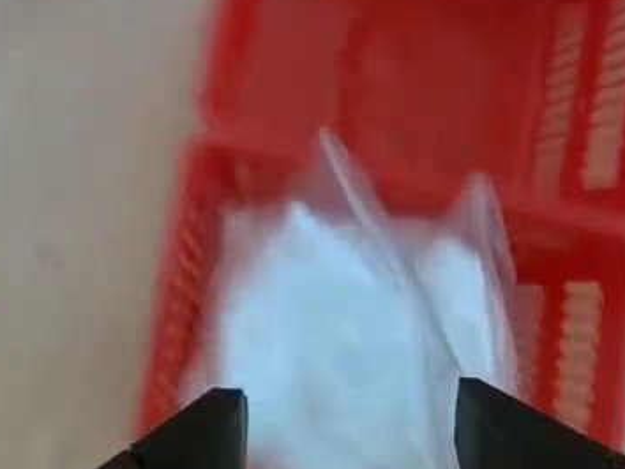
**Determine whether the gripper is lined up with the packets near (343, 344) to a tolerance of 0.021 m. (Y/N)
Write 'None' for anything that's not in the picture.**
Y

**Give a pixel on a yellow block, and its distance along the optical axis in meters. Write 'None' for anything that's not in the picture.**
None

